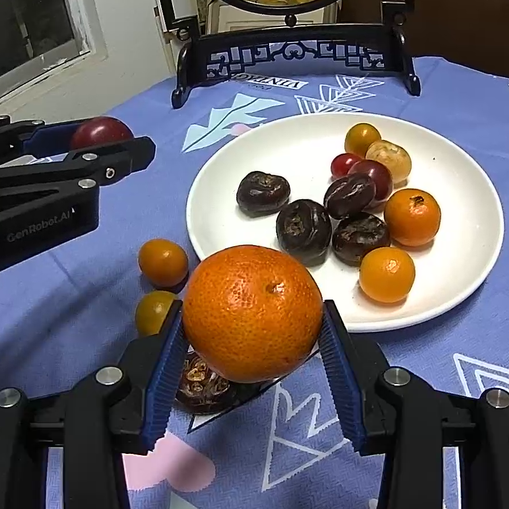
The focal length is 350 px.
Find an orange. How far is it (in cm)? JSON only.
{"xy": [251, 304], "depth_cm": 9.8}
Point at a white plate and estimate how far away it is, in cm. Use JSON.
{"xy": [298, 148], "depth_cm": 35.3}
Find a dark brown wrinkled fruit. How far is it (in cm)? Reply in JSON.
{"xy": [359, 234], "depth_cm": 23.4}
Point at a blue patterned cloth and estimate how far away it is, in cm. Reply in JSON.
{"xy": [292, 506], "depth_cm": 13.6}
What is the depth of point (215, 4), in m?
1.372
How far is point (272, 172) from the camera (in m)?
0.336
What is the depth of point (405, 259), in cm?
20.2
